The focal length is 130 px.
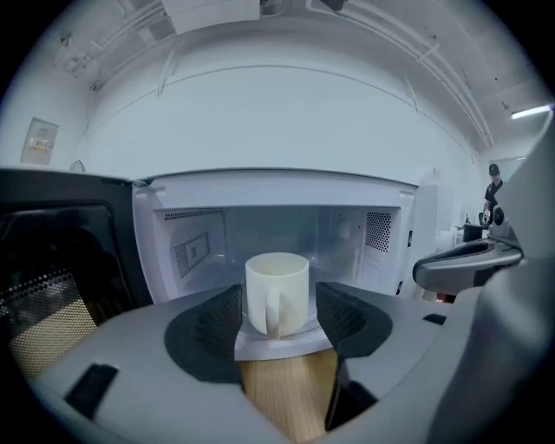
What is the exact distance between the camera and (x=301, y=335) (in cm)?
14.9

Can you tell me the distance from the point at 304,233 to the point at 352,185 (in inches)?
10.73

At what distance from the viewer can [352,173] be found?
109 mm

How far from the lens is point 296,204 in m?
0.108

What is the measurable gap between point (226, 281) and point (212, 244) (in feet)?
0.317

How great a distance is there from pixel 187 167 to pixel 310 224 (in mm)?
329

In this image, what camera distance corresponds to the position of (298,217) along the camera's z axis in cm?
36.4

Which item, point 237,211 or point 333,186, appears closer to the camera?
point 333,186

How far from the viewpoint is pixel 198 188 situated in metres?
0.095

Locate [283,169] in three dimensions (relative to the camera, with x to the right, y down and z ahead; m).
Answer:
(0.003, -0.042, 0.101)

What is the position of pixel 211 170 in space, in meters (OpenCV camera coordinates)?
(-0.054, -0.041, 0.094)

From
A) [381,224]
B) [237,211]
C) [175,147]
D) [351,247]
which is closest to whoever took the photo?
[175,147]

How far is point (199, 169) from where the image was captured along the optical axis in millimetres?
92

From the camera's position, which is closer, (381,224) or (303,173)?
(303,173)

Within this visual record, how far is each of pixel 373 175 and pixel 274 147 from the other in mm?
100

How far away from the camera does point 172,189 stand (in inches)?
3.61

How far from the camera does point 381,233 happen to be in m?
0.164
